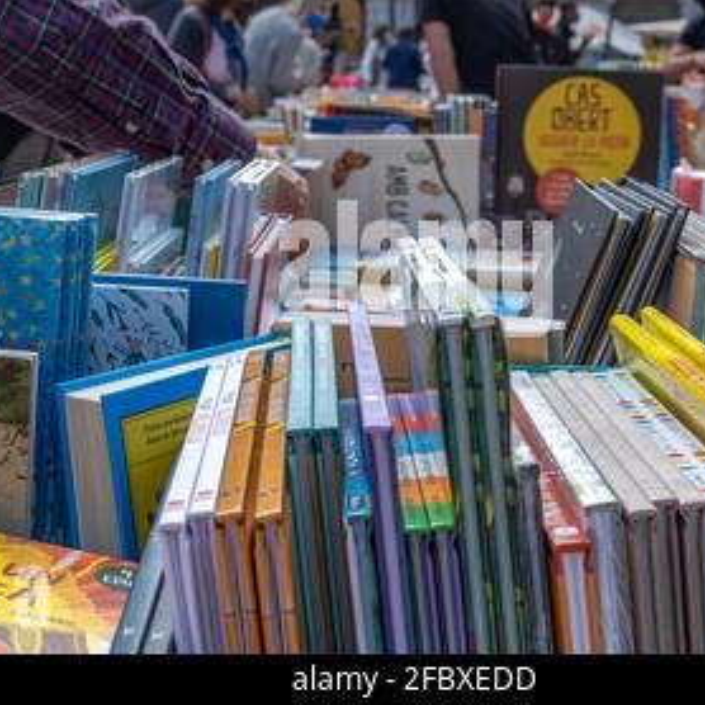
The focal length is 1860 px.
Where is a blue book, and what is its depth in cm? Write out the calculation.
Location: (125, 445)
Edge pixels: (74, 543), (173, 356)
Span in the image = sqrt((173 - 74)^2 + (543 - 356)^2) = 212 px
True span: about 16.6 cm
Depth = focal length * true span / span in the image = 1860 * 16.6 / 212 = 145.6 cm
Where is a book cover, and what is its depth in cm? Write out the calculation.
Location: (394, 178)
Edge pixels: (310, 176), (478, 181)
Span in the image = sqrt((478 - 310)^2 + (181 - 176)^2) = 168 px
True span: about 24.0 cm
Depth = focal length * true span / span in the image = 1860 * 24.0 / 168 = 265.7 cm
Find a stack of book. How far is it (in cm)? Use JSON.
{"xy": [500, 500], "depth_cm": 127.5}
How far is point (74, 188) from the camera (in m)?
1.727
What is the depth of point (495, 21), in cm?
380.2
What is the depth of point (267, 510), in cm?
126.5
